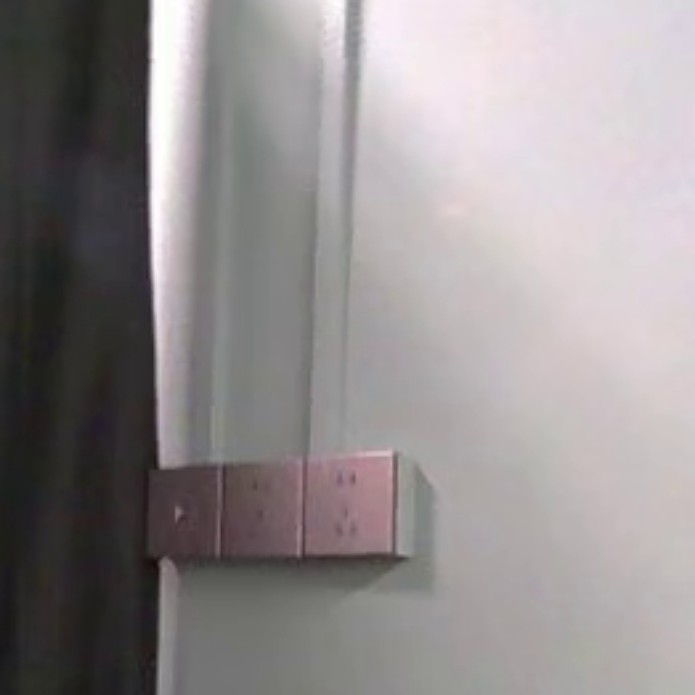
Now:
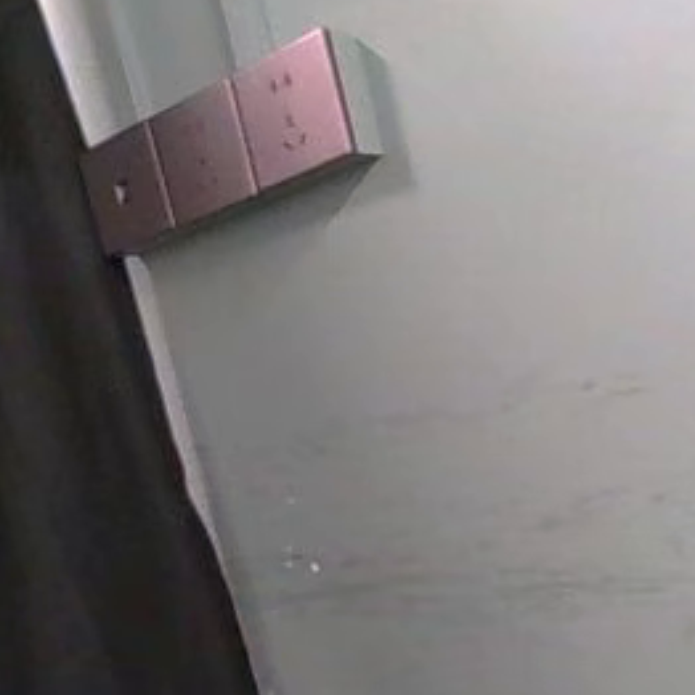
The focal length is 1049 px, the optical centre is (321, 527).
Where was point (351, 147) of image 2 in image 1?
[391, 548]
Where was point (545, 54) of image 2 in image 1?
[562, 530]
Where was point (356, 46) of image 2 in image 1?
[415, 472]
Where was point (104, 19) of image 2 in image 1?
[206, 368]
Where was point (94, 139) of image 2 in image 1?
[167, 462]
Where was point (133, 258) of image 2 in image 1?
[168, 563]
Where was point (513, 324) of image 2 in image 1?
out of view
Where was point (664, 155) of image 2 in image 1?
[638, 638]
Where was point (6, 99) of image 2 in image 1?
[106, 407]
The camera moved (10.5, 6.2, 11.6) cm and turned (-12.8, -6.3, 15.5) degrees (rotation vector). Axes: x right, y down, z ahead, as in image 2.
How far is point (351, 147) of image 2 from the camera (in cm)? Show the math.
Same point in image 1: (391, 548)
Lens distortion: small
Corrected for the turn = (391, 548) rotated by (12.8, 6.3, -15.5) degrees = (481, 276)
Shift in x = 481 - 351 = 130 px
Pixels from centre = 481 - 321 = 160 px
Depth = (focal length * move right - pixels from centre * move ahead) / shift = (1049 * 10.5 - 160 * 11.6) / 130 = (11014.5 - 1856) / 130 = 9158.5 / 130 = 70.5 cm
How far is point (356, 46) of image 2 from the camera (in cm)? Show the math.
Same point in image 1: (415, 472)
Lens distortion: small
Corrected for the turn = (415, 472) rotated by (12.8, 6.3, -15.5) degrees = (486, 189)
Shift in y = 189 - 46 = 143 px
Pixels from centre = 189 - 527 = -338 px
Depth = (focal length * move down - pixels from centre * move ahead) / shift = (1049 * 6.2 - (-338) * 11.6) / 143 = (6503.8 - (-3920.8)) / 143 = 10424.6 / 143 = 72.9 cm
